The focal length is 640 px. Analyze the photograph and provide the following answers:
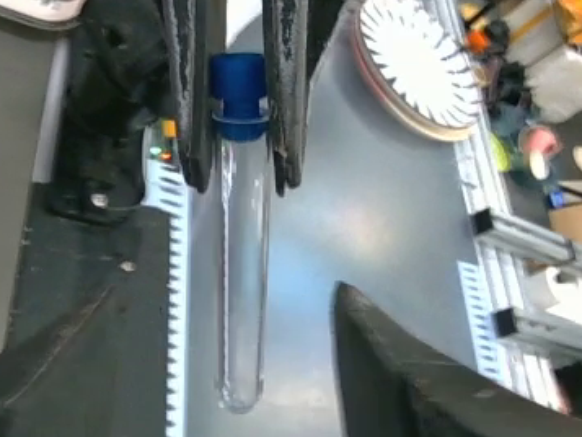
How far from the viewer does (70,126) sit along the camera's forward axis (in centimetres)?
47.0

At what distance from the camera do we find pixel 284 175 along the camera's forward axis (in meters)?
0.127

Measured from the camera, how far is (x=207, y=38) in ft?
0.398

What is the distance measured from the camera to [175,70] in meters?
0.125

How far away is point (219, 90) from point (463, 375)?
6.7 centimetres

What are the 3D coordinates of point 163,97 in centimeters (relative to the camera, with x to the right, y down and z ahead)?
(-8.5, -8.1, 41.8)

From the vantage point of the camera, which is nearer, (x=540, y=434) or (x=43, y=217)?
(x=540, y=434)

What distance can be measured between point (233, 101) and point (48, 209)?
36.0 centimetres

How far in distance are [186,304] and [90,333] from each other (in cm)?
37.6

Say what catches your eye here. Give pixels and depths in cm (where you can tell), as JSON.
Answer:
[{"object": "blue cap", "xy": [242, 97], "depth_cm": 12.3}, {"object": "clear test tube", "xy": [242, 269]}]

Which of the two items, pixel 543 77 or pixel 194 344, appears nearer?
pixel 194 344

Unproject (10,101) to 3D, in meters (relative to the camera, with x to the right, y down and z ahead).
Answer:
(-0.212, -0.088, 0.461)

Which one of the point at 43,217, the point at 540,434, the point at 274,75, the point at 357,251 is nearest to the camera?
the point at 540,434

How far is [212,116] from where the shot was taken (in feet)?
0.413

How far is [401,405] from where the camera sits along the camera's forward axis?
0.291 feet

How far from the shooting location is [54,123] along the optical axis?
478 mm

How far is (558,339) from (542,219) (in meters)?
2.156

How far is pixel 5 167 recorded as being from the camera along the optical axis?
0.436 m
